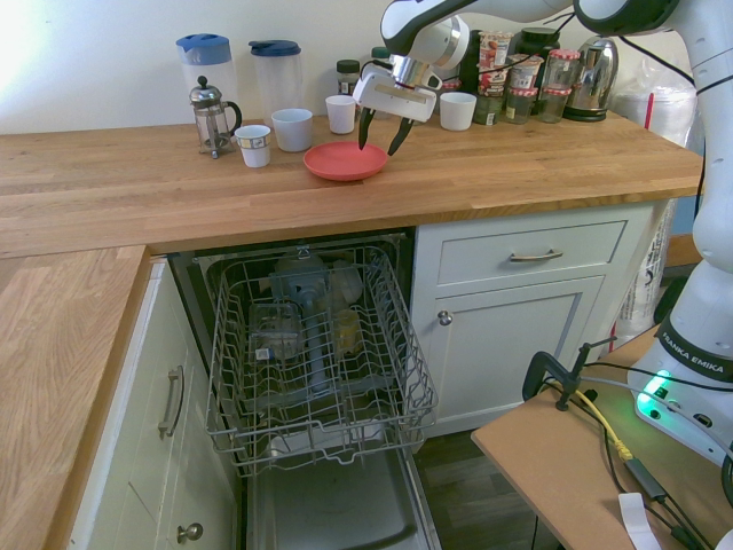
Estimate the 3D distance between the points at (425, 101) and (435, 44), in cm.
20.5
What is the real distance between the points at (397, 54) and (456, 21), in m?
0.13
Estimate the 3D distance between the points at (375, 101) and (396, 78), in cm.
6.6
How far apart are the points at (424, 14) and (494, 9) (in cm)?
11.9
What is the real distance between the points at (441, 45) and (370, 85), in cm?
17.8
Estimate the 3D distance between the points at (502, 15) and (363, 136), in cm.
40.2
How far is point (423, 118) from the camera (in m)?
1.06
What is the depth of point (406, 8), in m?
0.78
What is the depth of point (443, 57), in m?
0.86
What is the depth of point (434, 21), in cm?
75.4
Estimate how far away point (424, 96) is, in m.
1.02
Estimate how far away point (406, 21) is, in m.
0.78
